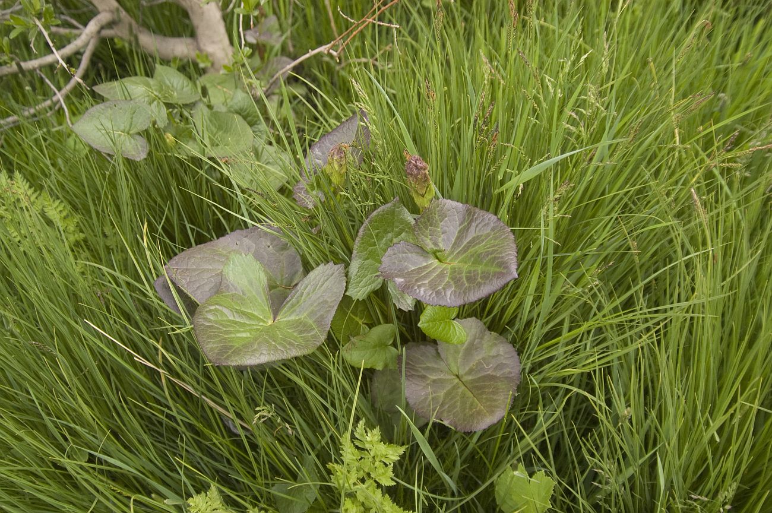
I need the width of the flower bud near <419, 181>.

approximately 2.5 cm

Estimate the actual length of the flower bud near <419, 181>.

approximately 5.5 cm

Measure the width of the ligularia plant near <390, 253> from the image.

approximately 36.9 cm

Find the real distance, not the image one, between the flower bud near <419, 181> and the ligularia plant near <390, 253>.

approximately 8.0 cm

